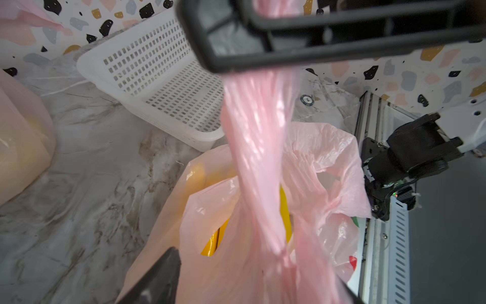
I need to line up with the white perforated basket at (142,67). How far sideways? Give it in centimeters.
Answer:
20.7 cm left
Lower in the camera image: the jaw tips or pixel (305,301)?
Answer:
pixel (305,301)
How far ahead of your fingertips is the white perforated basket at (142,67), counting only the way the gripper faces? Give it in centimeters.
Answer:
roughly 34.2 cm
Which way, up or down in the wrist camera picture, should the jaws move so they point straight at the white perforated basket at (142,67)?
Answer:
up
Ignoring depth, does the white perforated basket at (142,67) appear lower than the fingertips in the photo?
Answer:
no
